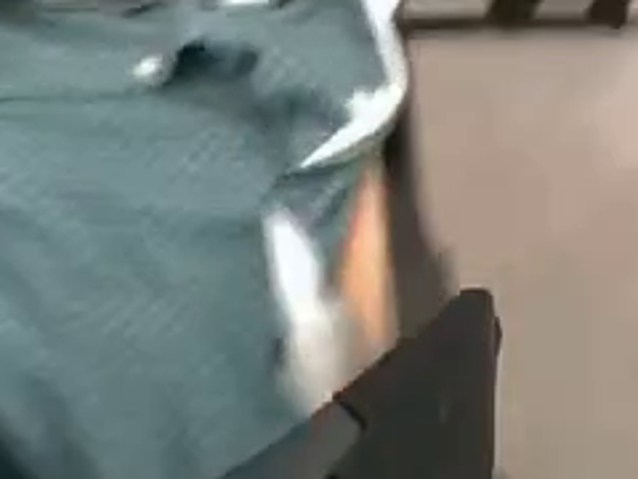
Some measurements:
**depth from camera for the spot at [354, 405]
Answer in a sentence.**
Relative to the camera, the spot at [354, 405] sits at a depth of 74 millimeters.

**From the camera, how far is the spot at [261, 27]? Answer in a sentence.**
The spot at [261, 27] has a depth from the camera of 465 millimeters.

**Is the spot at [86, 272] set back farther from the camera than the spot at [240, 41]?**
no

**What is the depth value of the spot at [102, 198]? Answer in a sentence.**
From the viewpoint of this photo, the spot at [102, 198] is 418 millimeters away.

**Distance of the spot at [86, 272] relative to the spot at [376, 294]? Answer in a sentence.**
The segment joining the spot at [376, 294] and the spot at [86, 272] has a length of 120 millimeters.

